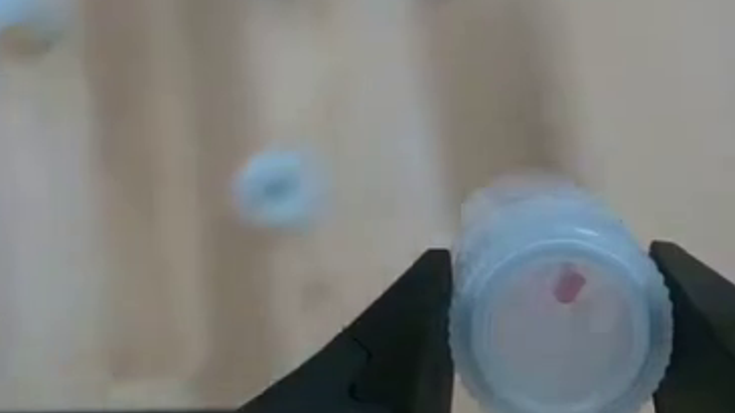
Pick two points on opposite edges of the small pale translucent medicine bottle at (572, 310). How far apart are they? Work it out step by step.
Actual size ≈ 2.9 cm
Endpoints: (452, 310), (669, 310)
Size in pixels = 669 - 452 = 217 px
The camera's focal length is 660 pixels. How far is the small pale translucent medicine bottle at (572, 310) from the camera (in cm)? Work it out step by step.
Distance from the camera = focal length * actual size / size in pixels = 660 * 2.9 / 217 = 8.8 cm
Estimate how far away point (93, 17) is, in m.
0.34
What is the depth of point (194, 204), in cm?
33.3
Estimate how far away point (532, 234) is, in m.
0.09
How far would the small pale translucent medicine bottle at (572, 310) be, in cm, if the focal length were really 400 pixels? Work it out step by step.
Distance from the camera = focal length * actual size / size in pixels = 400 * 2.9 / 217 = 5.3 cm
